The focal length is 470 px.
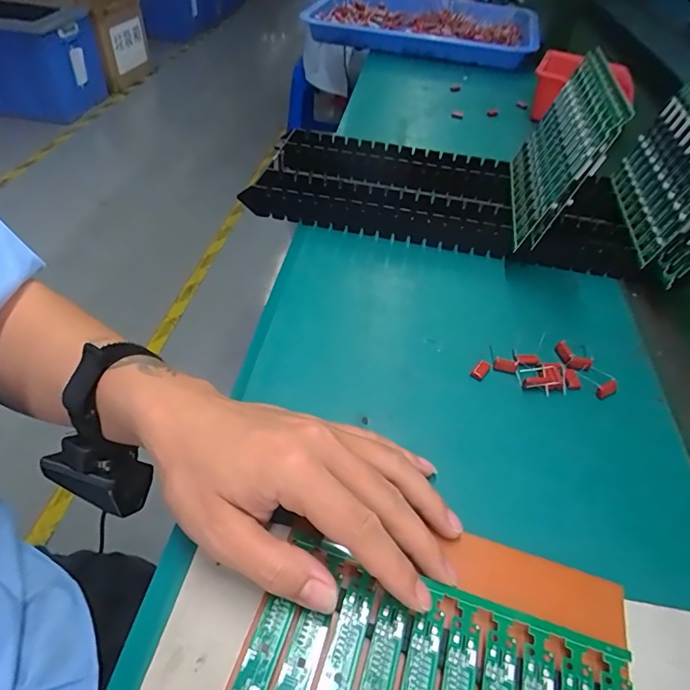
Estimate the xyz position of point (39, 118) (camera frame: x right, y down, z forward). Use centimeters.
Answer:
(-121.8, -90.3, 187.9)

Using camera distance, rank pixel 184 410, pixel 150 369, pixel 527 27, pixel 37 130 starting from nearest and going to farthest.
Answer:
pixel 184 410
pixel 150 369
pixel 527 27
pixel 37 130

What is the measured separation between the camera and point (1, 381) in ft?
1.05

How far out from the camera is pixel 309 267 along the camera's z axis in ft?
1.36

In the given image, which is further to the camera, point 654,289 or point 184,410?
point 654,289

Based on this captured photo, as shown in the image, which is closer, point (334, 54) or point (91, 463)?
point (91, 463)

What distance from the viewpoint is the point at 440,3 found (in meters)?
0.95

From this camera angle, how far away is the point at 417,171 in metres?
0.48

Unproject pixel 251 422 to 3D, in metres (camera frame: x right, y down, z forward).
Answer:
(-0.048, 0.040, 0.243)

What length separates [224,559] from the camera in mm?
216

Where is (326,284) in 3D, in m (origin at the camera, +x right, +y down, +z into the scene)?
(-0.015, -0.052, 0.401)

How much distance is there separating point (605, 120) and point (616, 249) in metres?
0.12

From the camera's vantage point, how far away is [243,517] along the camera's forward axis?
0.22 m

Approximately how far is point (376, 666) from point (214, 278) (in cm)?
162.1

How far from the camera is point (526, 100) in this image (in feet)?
2.24

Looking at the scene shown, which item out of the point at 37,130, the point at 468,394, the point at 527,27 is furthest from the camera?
the point at 37,130

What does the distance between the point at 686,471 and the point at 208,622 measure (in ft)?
0.96

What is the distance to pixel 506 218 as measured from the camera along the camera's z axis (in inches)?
17.17

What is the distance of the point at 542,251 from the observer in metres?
0.43

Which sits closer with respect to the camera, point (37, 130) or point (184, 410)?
point (184, 410)

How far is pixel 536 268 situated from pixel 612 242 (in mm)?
66

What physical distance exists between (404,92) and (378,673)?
771 mm

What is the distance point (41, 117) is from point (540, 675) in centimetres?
238.0
